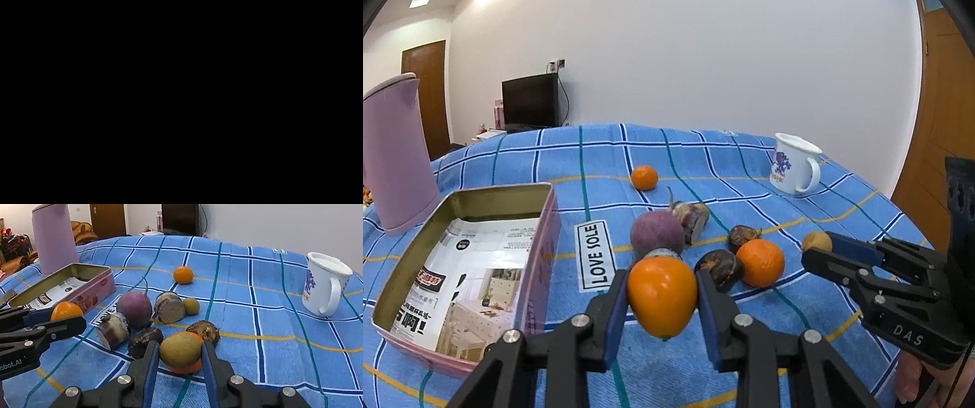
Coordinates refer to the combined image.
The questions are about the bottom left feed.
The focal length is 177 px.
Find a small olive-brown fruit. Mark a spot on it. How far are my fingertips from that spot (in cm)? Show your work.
Where the fingertips would meet: at (179, 348), depth ≈ 12.9 cm
Small olive-brown fruit: at (180, 351), depth ≈ 10.9 cm
Ahead = object depth - fingertip depth = 10.9 - 12.9 = -2.0 cm
Right of the fingertips ≈ 0.0 cm
Down from the fingertips ≈ -0.4 cm
Distance = √(ahead² + right² + down²) = √((-2.0)² + 0.0² + (-0.4)²) = 2.0 cm
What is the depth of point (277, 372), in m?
0.161
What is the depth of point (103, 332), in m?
0.192
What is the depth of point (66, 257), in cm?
44.6
